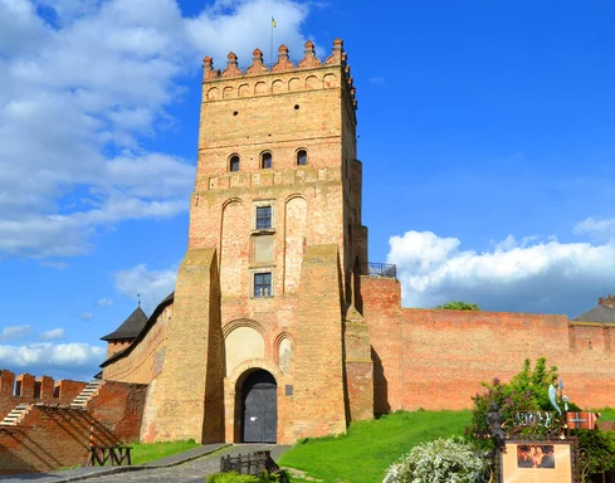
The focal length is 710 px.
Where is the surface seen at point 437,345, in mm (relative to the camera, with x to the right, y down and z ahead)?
(5909, 4732, 32497)

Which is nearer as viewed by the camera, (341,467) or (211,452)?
(341,467)

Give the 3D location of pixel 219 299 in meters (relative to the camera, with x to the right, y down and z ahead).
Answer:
(-3.94, 2.62, 32.04)

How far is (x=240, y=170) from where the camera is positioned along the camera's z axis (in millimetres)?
34060

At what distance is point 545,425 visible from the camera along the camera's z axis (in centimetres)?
1120

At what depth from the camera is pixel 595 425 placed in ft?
49.2

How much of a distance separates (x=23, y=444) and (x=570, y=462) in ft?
69.8

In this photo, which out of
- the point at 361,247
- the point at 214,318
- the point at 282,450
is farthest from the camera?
the point at 361,247

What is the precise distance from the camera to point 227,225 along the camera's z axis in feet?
109

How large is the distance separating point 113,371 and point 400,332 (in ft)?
62.4

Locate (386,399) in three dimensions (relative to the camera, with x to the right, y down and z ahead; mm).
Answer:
(3535, 7040, 31807)

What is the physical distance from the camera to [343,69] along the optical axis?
35.1m

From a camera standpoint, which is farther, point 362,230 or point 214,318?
point 362,230

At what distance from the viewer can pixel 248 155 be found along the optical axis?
112 feet

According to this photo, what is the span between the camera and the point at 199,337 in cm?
3033

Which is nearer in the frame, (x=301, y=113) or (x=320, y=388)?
(x=320, y=388)

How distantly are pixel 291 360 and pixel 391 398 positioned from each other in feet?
16.4

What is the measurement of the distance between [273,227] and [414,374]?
30.2 feet

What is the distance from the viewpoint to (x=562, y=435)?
1093 cm

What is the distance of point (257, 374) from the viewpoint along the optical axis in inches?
1240

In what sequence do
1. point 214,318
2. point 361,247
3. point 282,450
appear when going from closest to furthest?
point 282,450 → point 214,318 → point 361,247

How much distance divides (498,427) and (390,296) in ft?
73.5

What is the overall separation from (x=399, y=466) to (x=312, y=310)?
51.2 ft
